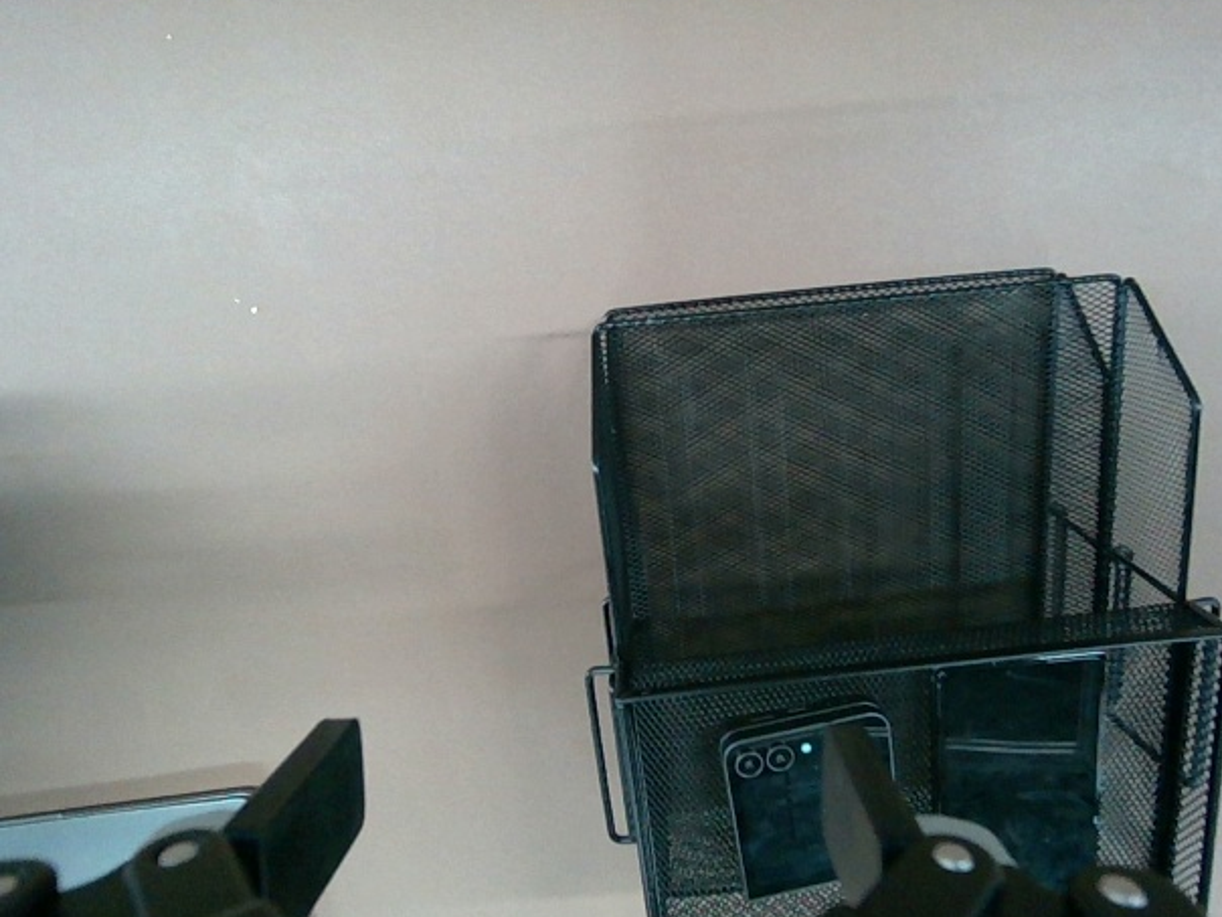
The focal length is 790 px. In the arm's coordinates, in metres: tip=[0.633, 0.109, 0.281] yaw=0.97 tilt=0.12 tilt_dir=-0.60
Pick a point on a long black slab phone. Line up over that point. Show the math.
Long black slab phone: at (1024, 747)
Spot straight below the gripper: (627, 451)
Gap right in the image ~ 0.172 m
Gap up in the image ~ -0.104 m
Image right, in the arm's axes = (cos(yaw), sin(yaw)) = (cos(0.97), sin(0.97)) = (0.565, 0.825)
Image up, in the arm's axes = (-sin(yaw), cos(yaw)) = (-0.825, 0.565)
Move = gap right * image right + gap up * image up = 0.172 * (0.565, 0.825) + (-0.104) * (-0.825, 0.565) = (0.183, 0.083) m
New position = tip + move = (0.633, 0.109) + (0.183, 0.083) = (0.816, 0.192) m
Distance to move = sqrt(0.183**2 + 0.083**2) = 0.201 m
Lined up before moving (within 0.02 m)? 0.201 >= 0.02, so no
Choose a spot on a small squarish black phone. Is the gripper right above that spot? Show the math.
Small squarish black phone: at (794, 792)
Spot straight below the gripper: (627, 451)
Gap right in the image ~ 0.072 m
Gap up in the image ~ -0.121 m
Image right, in the arm's axes = (cos(yaw), sin(yaw)) = (cos(0.97), sin(0.97)) = (0.565, 0.825)
Image up, in the arm's axes = (-sin(yaw), cos(yaw)) = (-0.825, 0.565)
Move = gap right * image right + gap up * image up = 0.072 * (0.565, 0.825) + (-0.121) * (-0.825, 0.565) = (0.141, -0.009) m
New position = tip + move = (0.633, 0.109) + (0.141, -0.009) = (0.774, 0.100) m
Distance to move = sqrt(0.141**2 + (-0.009)**2) = 0.141 m
Lined up (within 0.02 m)? 0.141 >= 0.02, so no
